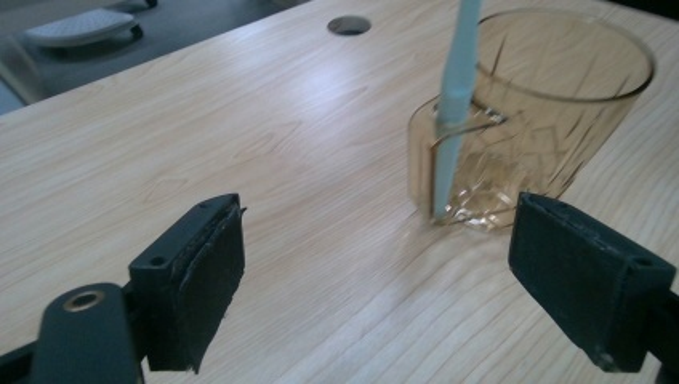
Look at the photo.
distance camera the cup at (553, 112)
Report lengths in inches. Digits only.
5.3
Estimate the true distance between the toothbrush handle at (455, 103) and the cup at (553, 112). Report lengths in inches. Digits only.
1.5
From the camera, how far is the toothbrush handle at (455, 103), in inches? Digits only.
5.4
From where this photo was taken, how far away is pixel (362, 348), in inches? Digits only.
6.6
What is the depth value of pixel (348, 359), in inches? Digits only.
6.5
depth of pixel (170, 336)
Report lengths in inches. Digits only.
2.5
